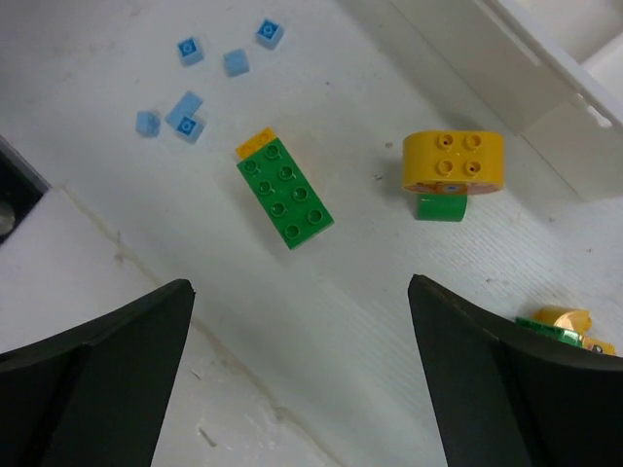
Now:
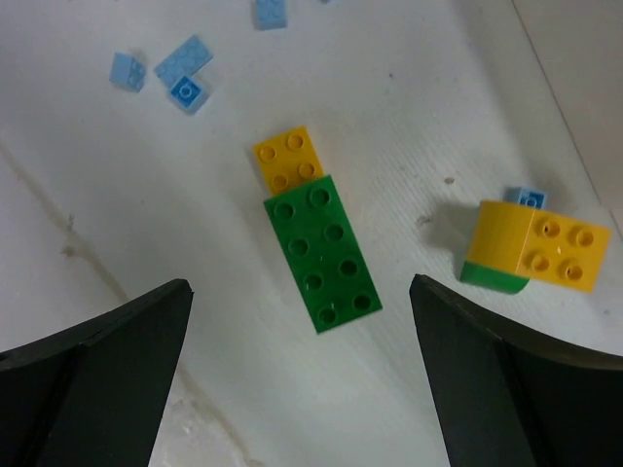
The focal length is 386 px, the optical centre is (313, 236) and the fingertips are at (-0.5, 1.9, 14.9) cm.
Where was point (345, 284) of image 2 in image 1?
[300, 206]
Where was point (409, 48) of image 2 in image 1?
[336, 62]
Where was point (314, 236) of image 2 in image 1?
[273, 177]
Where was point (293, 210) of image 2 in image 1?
[256, 163]
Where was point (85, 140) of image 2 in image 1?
[123, 176]
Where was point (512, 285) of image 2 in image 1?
[458, 211]
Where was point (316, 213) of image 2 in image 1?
[271, 161]
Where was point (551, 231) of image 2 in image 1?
[449, 142]
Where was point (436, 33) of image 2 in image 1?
[353, 48]
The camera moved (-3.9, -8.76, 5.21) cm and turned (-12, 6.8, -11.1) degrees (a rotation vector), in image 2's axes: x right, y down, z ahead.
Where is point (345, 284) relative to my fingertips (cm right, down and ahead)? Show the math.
Same point in image 1: (300, 206)
Lens distortion: small
Corrected for the turn = (300, 206) rotated by (12, -6.8, 11.1) degrees = (267, 115)
Parallax in y = 115 - 284 = -169 px
Pixels from centre = 115 - 236 = -121 px
Depth = (focal length * move down - pixels from centre * move ahead) / parallax = (386 * (-8.76) - (-121) * 5.21) / (-169) = (-3381.36 - (-630.41)) / (-169) = -2750.95 / (-169) = 16.3 cm
Right of the camera = (x - centre x) * depth / focal length = (345 - 313) * 16.3 / 386 = 1.4 cm
Down from the camera = (y - centre y) * depth / focal length = (284 - 236) * 16.3 / 386 = 2.0 cm
Offset = (right, down, depth) - fingertips = (1.4, 2.0, 16.3) - (-0.5, 1.9, 14.9) = (1.9, 0.1, 1.4) cm
Is that point where the fingertips would close? maybe
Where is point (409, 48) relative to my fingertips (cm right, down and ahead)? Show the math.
Same point in image 1: (336, 62)
Lens distortion: small
Corrected for the turn = (336, 62) rotated by (12, -6.8, 11.1) degrees = (336, -41)
Parallax in y = -41 - 48 = -89 px
Pixels from centre = -41 - 236 = -277 px
Depth = (focal length * move down - pixels from centre * move ahead) / parallax = (386 * (-8.76) - (-277) * 5.21) / (-89) = (-3381.36 - (-1443.17)) / (-89) = -1938.19 / (-89) = 21.8 cm
Right of the camera = (x - centre x) * depth / focal length = (409 - 313) * 21.8 / 386 = 5.4 cm
Down from the camera = (y - centre y) * depth / focal length = (48 - 236) * 21.8 / 386 = -10.6 cm
Offset = (right, down, depth) - fingertips = (5.4, -10.6, 21.8) - (-0.5, 1.9, 14.9) = (5.9, -12.5, 6.9) cm
Is that point where the fingertips would close? no
